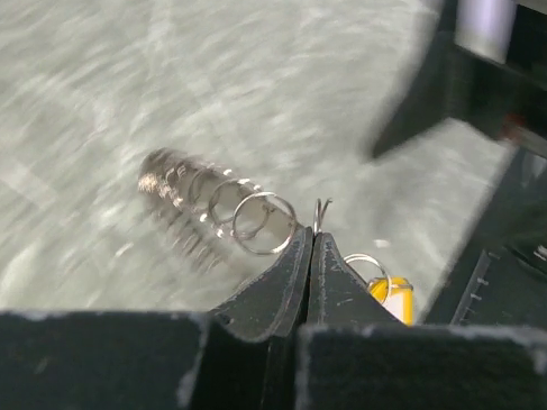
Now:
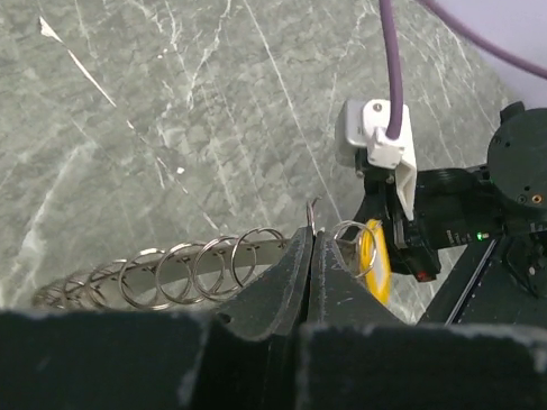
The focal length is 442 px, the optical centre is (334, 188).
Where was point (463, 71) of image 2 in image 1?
hidden
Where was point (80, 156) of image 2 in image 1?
[19, 266]
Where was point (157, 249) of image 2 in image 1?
hidden
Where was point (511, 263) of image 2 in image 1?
[517, 248]
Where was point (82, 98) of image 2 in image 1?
[15, 208]
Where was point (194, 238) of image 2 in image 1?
hidden
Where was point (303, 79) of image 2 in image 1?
[244, 114]
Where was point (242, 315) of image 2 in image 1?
on the gripper
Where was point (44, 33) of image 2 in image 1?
out of view
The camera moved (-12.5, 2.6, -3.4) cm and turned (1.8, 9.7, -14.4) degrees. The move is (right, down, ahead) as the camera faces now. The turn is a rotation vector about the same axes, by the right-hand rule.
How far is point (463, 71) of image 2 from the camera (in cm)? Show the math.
Same point in image 1: hidden, so can't triangulate
Depth by eye ~ 71.1 cm
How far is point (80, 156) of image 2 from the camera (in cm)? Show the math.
Same point in image 1: (19, 266)
Lens distortion: small
Without the rotation = (19, 266) rotated by (-1.8, -9.7, 14.4) degrees = (-125, 189)
Disparity in x = -125 - 80 = -205 px
Pixels from centre = -125 - 334 = -459 px
Depth = (focal length * move right - pixels from centre * move ahead) / disparity = (442 * (-12.5) - (-459) * (-3.4)) / (-205) = (-5525 - 1560.6) / (-205) = -7085.6 / (-205) = 34.6 cm
